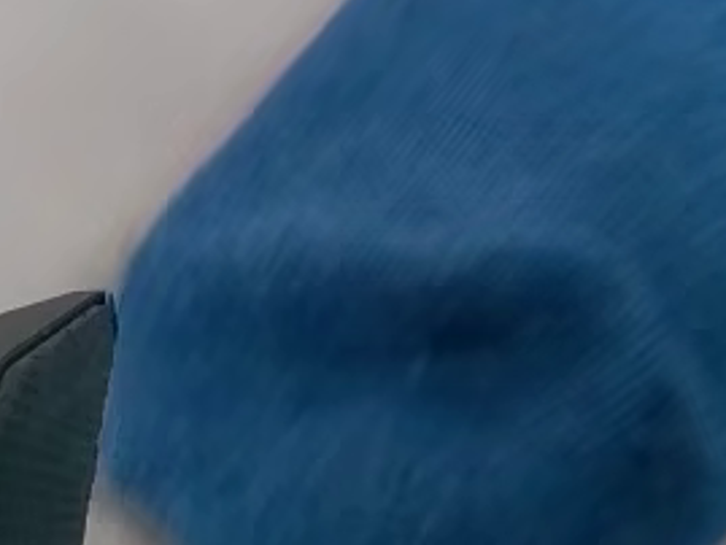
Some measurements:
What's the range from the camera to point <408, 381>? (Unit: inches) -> About 4.8 in.
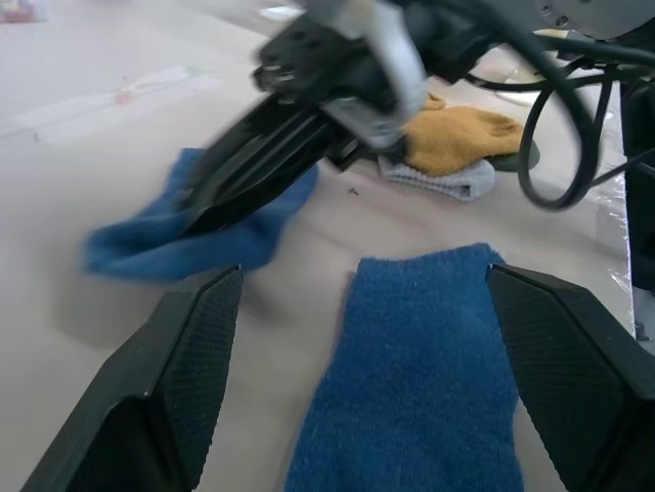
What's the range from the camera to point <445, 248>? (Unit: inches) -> About 9.4 in.
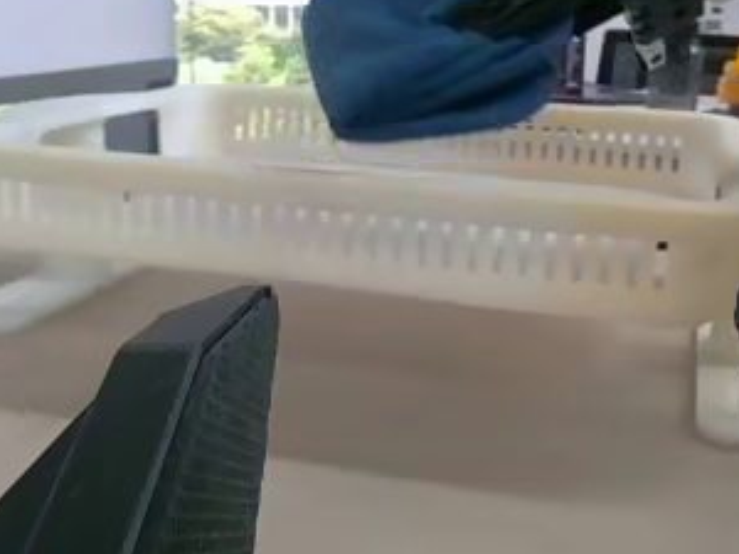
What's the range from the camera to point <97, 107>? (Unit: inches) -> About 20.0 in.
